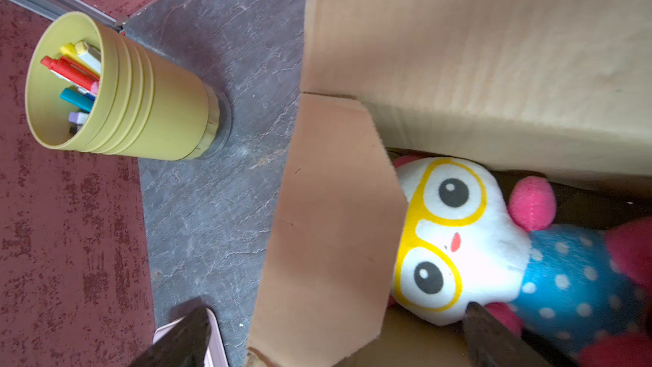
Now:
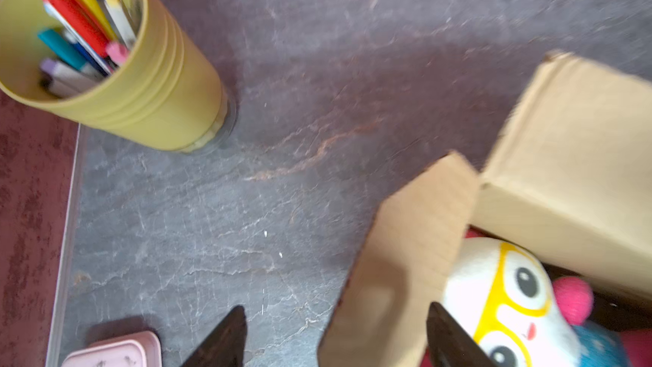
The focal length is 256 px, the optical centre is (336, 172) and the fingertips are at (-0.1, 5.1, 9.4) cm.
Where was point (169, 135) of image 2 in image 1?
[171, 146]
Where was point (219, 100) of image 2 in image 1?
[207, 103]
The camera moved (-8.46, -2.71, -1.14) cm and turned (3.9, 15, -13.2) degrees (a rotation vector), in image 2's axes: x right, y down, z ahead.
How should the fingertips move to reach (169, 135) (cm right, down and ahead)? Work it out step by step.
Match in image 1: (171, 146)
Lens distortion: small
Without the rotation = (171, 146) rotated by (-3.9, -15, 13.2) degrees = (69, 105)
Parallax in x = 69 − 169 = -100 px
Pixels from centre = 69 − 336 = -267 px
Depth = (focal length × move right − pixels from centre × move ahead) ÷ parallax = (256 × (-8.46) − (-267) × (-1.14)) ÷ (-100) = (-2165.76 − 304.38) ÷ (-100) = -2470.14 ÷ (-100) = 24.7 cm
Right of the camera ≈ -16.2 cm
Down from the camera ≈ -3.4 cm
Offset = (right, down, depth) − fingertips = (-16.2, -3.4, 24.7) − (-0.1, 5.1, 9.4) = (-16.1, -8.5, 15.3) cm
Is that point where the fingertips would close? no
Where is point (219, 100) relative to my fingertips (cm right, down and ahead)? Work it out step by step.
Match in image 1: (207, 103)
Lens distortion: small
Without the rotation = (207, 103) rotated by (-3.9, -15, 13.2) degrees = (135, 70)
Parallax in x = 135 − 219 = -84 px
Pixels from centre = 135 − 336 = -201 px
Depth = (focal length × move right − pixels from centre × move ahead) ÷ parallax = (256 × (-8.46) − (-201) × (-1.14)) ÷ (-84) = (-2165.76 − 229.14) ÷ (-84) = -2394.9 ÷ (-84) = 28.5 cm
Right of the camera ≈ -13.1 cm
Down from the camera ≈ -7.6 cm
Offset = (right, down, depth) − fingertips = (-13.1, -7.6, 28.5) − (-0.1, 5.1, 9.4) = (-13.0, -12.7, 19.1) cm
Is that point where the fingertips would close? no
